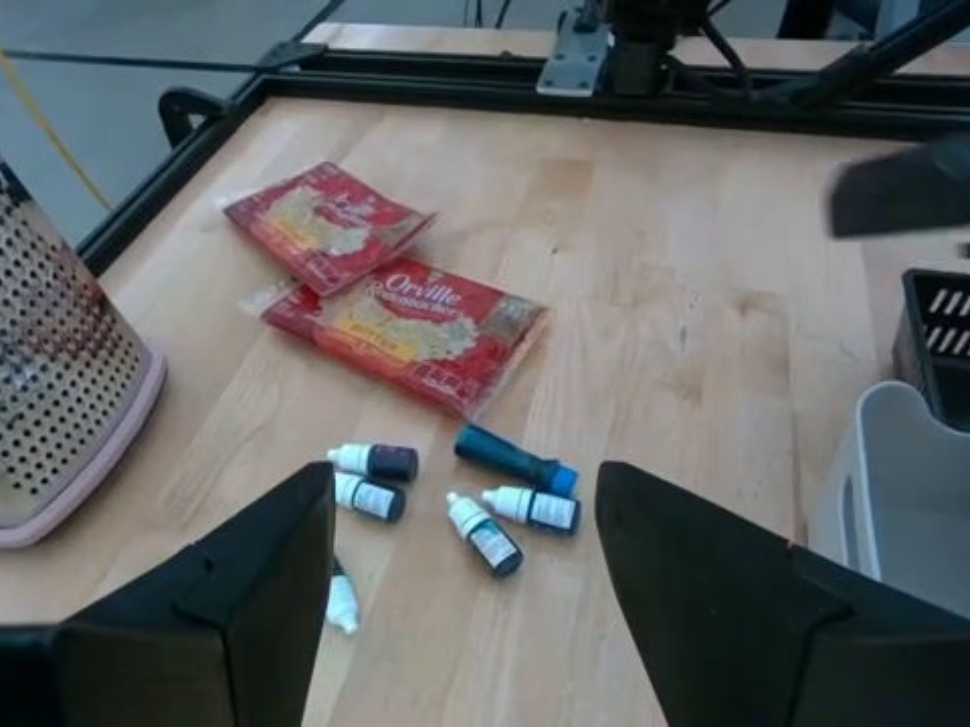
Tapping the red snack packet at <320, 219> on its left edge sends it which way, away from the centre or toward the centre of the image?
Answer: Toward the centre
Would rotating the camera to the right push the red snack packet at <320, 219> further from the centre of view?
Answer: Yes
